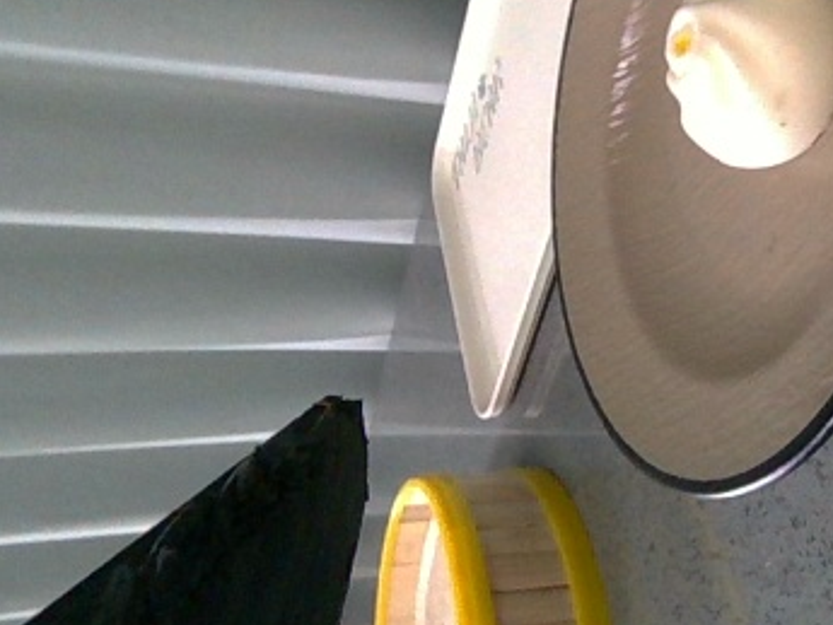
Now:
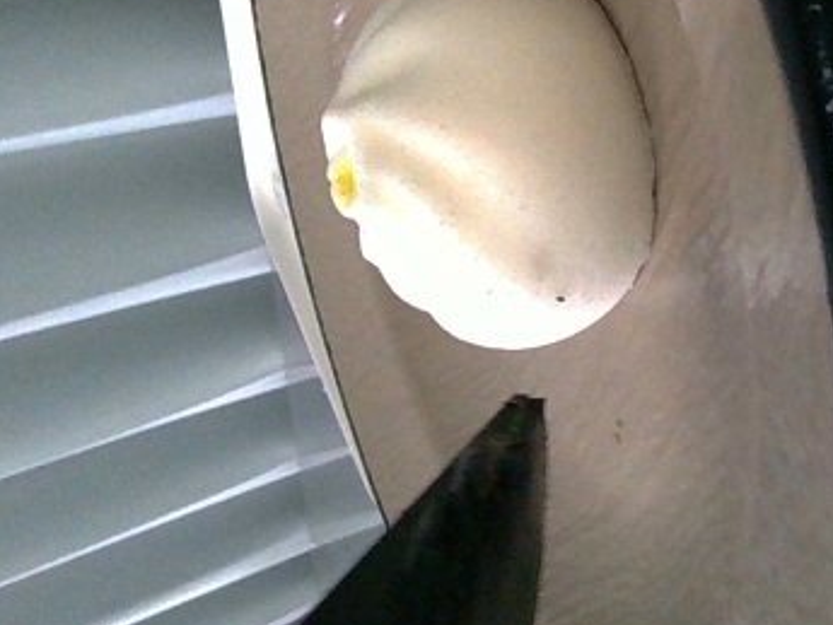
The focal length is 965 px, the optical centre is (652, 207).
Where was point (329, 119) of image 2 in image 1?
[682, 12]
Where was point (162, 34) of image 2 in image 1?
[406, 26]
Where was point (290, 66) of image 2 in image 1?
[593, 22]
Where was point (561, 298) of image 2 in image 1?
[782, 124]
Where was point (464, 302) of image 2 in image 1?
[729, 117]
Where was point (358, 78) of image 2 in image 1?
out of view
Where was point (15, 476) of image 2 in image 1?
[152, 355]
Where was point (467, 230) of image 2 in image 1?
[748, 72]
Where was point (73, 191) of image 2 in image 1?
[289, 131]
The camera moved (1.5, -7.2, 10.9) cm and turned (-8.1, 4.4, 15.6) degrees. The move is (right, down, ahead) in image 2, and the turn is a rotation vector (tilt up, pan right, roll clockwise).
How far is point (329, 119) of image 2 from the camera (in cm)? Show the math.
In image 1: (682, 12)
Lens distortion: small
Without the rotation = (682, 12) rotated by (8.1, -4.4, -15.6) degrees = (533, -125)
Shift in y = -125 − 119 = -244 px
Pixels from centre = -125 − 207 = -332 px
Depth = (focal length × move down − pixels from centre × move ahead) / shift = (965 × (-7.2) − (-332) × 10.9) / (-244) = (-6948 − (-3618.8)) / (-244) = -3329.2 / (-244) = 13.6 cm
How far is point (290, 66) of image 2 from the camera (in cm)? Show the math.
In image 1: (593, 22)
Lens distortion: small
Without the rotation = (593, 22) rotated by (8.1, -4.4, -15.6) degrees = (446, -91)
Shift in y = -91 − 66 = -157 px
Pixels from centre = -91 − 207 = -298 px
Depth = (focal length × move down − pixels from centre × move ahead) / shift = (965 × (-7.2) − (-298) × 10.9) / (-157) = (-6948 − (-3248.2)) / (-157) = -3699.8 / (-157) = 23.6 cm
